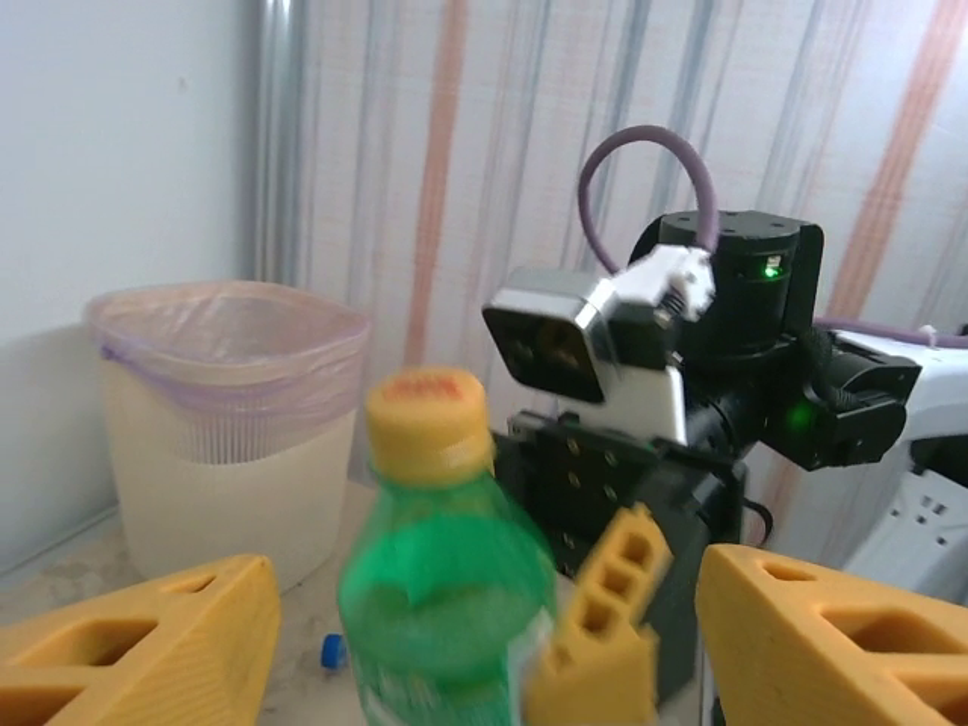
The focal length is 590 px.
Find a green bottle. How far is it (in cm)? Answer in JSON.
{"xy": [448, 573], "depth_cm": 14.4}
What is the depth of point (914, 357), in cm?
33.2
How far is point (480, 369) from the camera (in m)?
0.851
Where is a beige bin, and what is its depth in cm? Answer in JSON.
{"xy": [233, 378], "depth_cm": 50.0}
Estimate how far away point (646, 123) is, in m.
0.692
